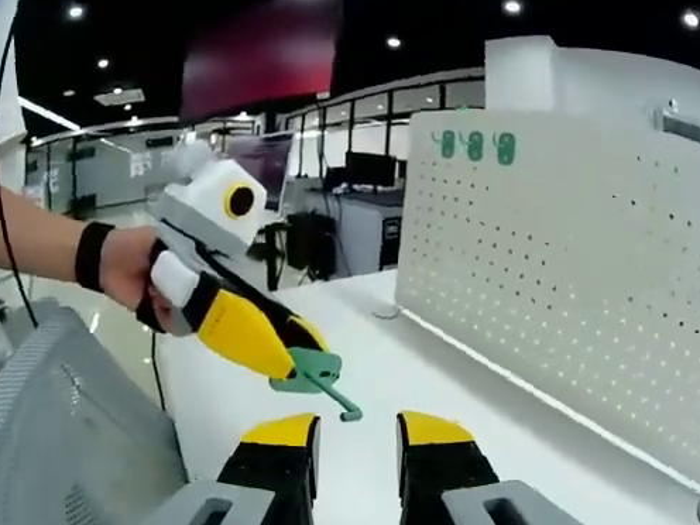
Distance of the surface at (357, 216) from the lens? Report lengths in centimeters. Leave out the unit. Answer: 251.2
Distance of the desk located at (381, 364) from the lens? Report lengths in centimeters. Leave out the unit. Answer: 40.7
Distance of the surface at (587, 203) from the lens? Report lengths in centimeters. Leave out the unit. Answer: 25.9
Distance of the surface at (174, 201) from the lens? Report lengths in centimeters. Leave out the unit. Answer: 17.6
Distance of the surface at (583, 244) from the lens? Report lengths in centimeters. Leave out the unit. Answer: 27.2
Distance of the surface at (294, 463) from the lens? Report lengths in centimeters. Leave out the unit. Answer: 6.6
